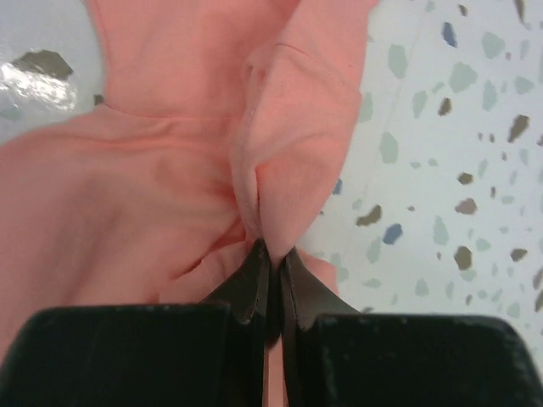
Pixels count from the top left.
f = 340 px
Of the spot at (171, 171) and the spot at (349, 293), the shallower in depth is the spot at (171, 171).
Of the spot at (440, 189) and the spot at (18, 381), the shallower in depth is the spot at (18, 381).
Of the spot at (14, 94) and the spot at (514, 217), the shallower in depth is the spot at (14, 94).
